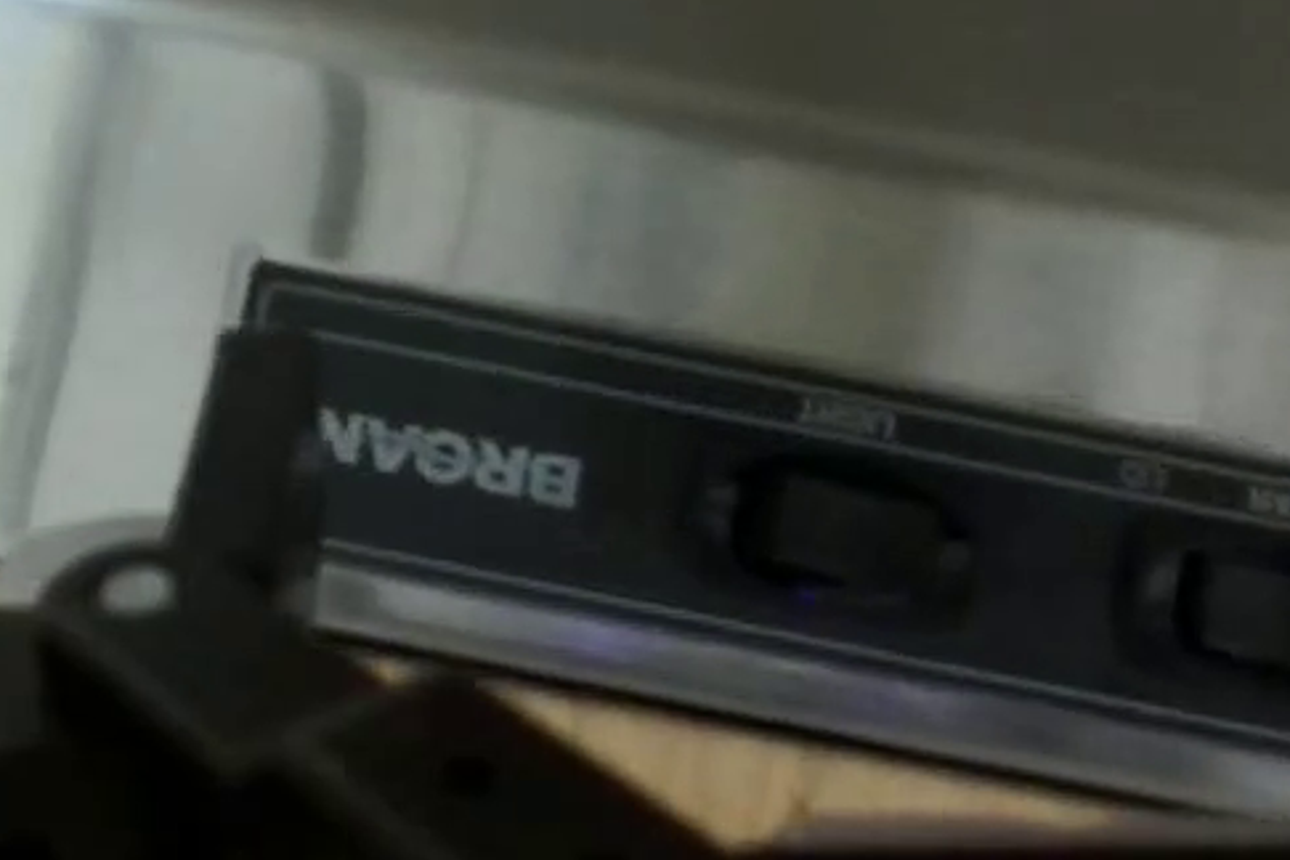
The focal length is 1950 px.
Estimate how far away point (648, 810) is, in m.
0.089
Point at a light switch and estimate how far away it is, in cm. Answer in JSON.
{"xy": [850, 529], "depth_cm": 21.1}
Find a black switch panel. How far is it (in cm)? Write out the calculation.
Location: (609, 484)
Opposite edges: (869, 741), (935, 397)
Size in pixels = sqrt((935 - 869)**2 + (741 - 397)**2) = 350 px
Physical size ~ 3.8 cm
Depth = focal length * physical size / size in pixels = 1950 * 3.8 / 350 = 21.2 cm
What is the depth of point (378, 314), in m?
0.215
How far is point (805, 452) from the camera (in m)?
0.213
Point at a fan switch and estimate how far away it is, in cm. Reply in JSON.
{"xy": [1272, 617], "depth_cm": 21.0}
